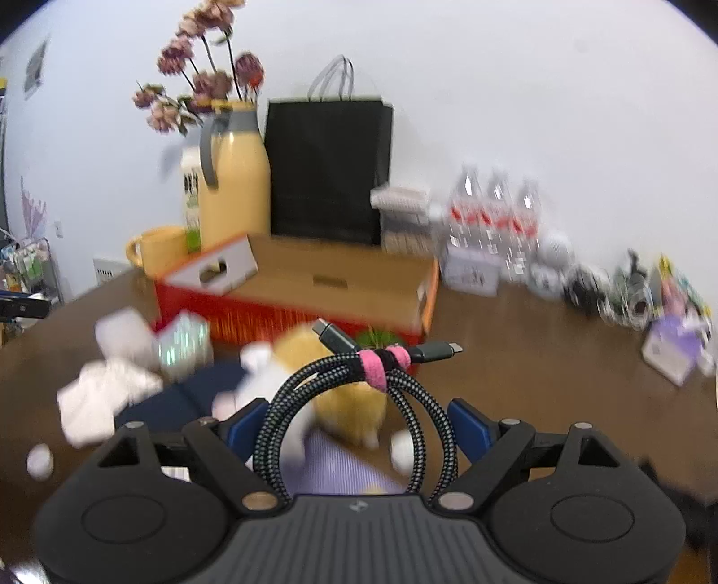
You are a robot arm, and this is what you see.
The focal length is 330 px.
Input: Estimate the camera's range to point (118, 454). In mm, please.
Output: 66 millimeters
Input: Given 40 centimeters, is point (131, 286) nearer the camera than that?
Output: No
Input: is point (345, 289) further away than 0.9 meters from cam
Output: No
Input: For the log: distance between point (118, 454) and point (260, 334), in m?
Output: 0.279 meters
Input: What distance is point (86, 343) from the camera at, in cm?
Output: 33.6 centimeters
